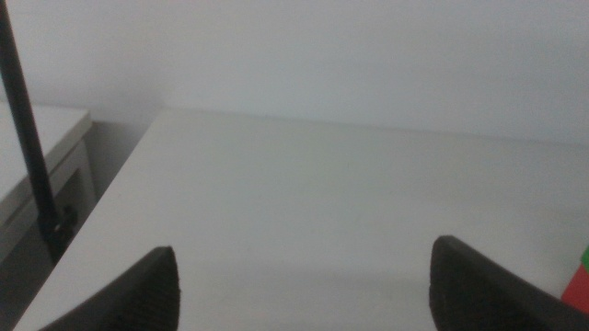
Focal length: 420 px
Input: Report the depth value at the red cube located at 581,293. Use a full sentence.
Output: The red cube located at 581,293 lies at roughly 34.5 centimeters from the camera.
Input: At what distance from the camera does the spot at pixel 96,247 appear? Use a full sentence.
Output: Along the camera's viewing axis, the spot at pixel 96,247 is 40.2 centimeters out.
Input: Would you say the low side desk located at 51,138 or the dark pole located at 26,138 is farther from the camera? Use a full sentence.
Output: Comparing how far the low side desk located at 51,138 and the dark pole located at 26,138 are from the camera, the farther is the low side desk.
